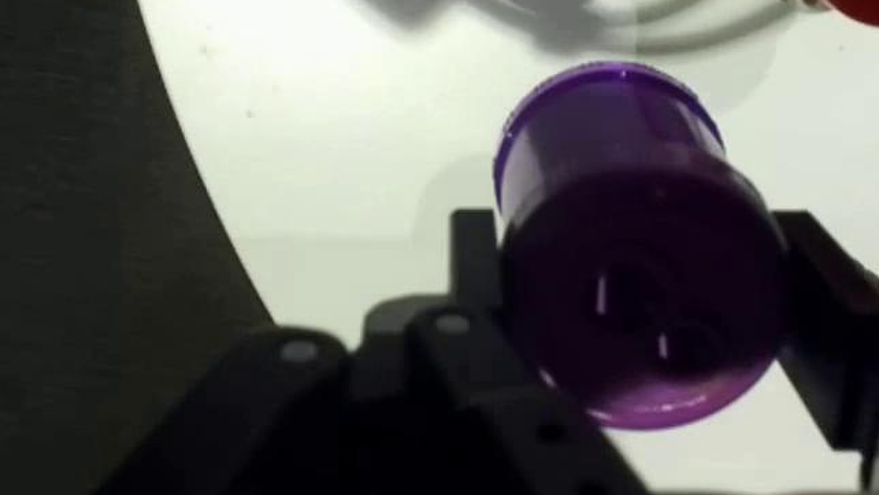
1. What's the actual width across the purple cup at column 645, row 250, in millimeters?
40mm or so.
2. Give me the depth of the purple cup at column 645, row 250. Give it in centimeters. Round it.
The purple cup at column 645, row 250 sits about 14cm away.
